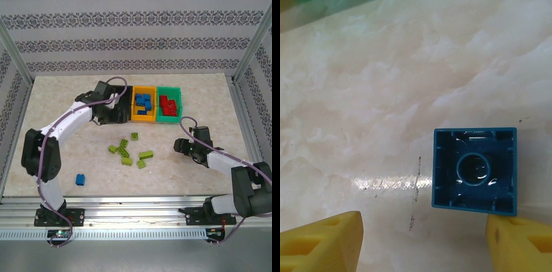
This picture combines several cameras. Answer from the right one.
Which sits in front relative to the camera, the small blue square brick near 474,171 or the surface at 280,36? the small blue square brick near 474,171
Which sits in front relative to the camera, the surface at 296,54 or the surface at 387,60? the surface at 387,60
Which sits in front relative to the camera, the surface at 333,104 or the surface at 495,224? the surface at 495,224
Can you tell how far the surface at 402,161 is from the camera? ~4.8 in
